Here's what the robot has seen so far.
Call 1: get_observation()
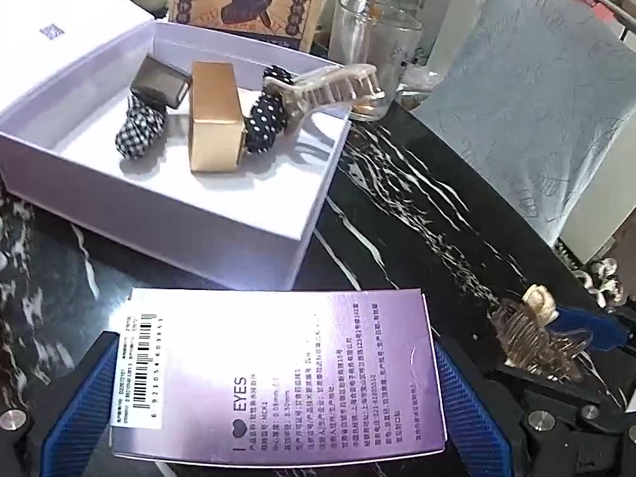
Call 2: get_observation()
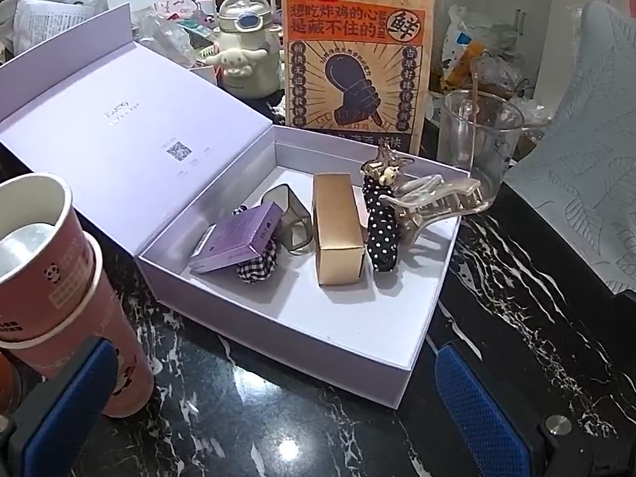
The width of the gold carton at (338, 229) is 4 cm.
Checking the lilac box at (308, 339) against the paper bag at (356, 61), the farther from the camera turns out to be the paper bag.
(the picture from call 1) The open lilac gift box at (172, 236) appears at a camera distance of 22 cm.
